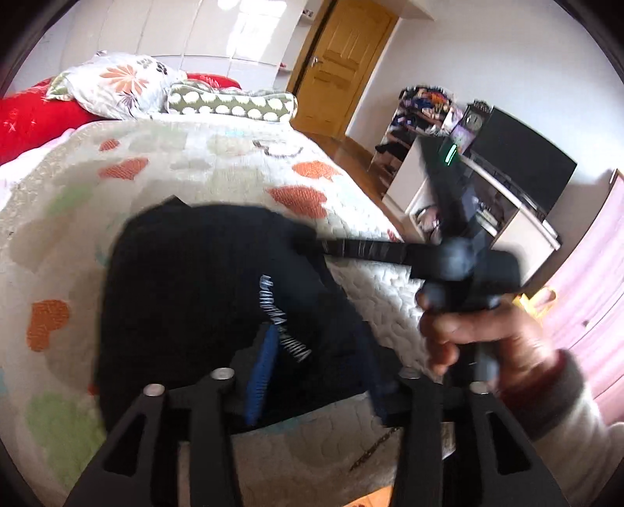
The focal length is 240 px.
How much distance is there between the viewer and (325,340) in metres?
0.164

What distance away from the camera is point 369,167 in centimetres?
233.0

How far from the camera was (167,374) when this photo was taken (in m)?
0.120

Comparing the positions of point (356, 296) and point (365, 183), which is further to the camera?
point (365, 183)

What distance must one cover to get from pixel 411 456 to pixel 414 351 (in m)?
0.199

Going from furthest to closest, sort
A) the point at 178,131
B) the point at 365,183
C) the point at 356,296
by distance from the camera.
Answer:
the point at 365,183, the point at 178,131, the point at 356,296

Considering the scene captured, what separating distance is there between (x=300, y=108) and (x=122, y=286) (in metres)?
2.899

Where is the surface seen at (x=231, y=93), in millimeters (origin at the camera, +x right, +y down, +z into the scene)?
(-257, -531, 562)

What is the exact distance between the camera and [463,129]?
4.554 ft

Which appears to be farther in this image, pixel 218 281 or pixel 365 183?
pixel 365 183

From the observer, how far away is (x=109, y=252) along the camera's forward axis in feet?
0.572

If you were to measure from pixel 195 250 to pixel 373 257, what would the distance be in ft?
0.428

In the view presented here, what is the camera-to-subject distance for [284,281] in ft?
0.580

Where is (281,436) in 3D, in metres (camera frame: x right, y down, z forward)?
(-0.023, 0.115, 0.133)

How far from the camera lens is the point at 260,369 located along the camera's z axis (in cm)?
8.1

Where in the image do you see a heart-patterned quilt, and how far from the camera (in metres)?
[218, 164], 0.354 metres

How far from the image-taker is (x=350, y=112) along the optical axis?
264.0cm

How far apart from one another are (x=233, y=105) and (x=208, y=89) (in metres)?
0.106
